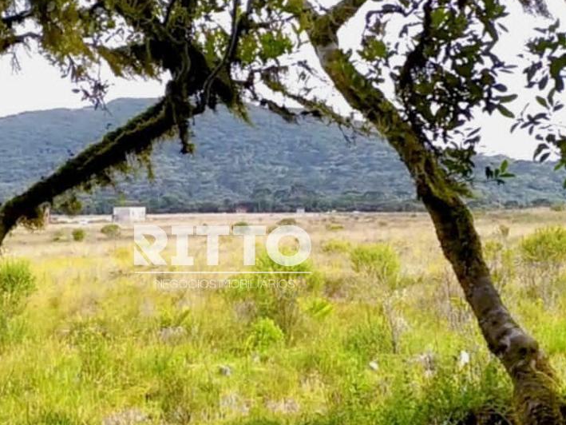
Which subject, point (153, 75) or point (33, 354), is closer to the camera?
point (153, 75)

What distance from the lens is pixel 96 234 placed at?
32317 mm

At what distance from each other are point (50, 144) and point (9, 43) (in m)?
37.6

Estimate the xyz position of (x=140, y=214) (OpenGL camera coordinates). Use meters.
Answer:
(-2.96, -0.05, -15.84)

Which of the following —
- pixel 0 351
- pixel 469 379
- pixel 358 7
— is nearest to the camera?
pixel 358 7

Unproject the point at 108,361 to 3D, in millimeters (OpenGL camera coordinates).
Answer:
(-2161, -1847, -9331)

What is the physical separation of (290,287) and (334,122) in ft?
27.9

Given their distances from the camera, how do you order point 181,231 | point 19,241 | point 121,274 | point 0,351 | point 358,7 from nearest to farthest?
point 358,7 < point 0,351 < point 121,274 < point 181,231 < point 19,241

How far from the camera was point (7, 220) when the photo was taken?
3.19 meters

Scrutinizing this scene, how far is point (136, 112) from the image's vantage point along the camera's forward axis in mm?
3767

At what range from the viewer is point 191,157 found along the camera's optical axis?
3379 mm

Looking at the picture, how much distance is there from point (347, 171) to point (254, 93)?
33.8m

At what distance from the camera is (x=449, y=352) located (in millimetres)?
9155

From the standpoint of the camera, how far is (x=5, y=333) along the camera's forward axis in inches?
279

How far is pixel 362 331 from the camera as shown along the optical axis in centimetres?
1049

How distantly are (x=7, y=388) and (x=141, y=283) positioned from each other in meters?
8.46

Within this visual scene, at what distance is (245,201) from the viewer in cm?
3211

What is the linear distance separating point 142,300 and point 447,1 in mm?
12076

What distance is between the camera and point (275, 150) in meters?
42.4

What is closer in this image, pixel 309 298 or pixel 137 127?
pixel 137 127

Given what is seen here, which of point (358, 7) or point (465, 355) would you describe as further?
point (465, 355)

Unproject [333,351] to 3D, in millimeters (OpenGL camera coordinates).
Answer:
(629, -1772, -9759)

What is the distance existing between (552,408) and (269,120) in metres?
2.66
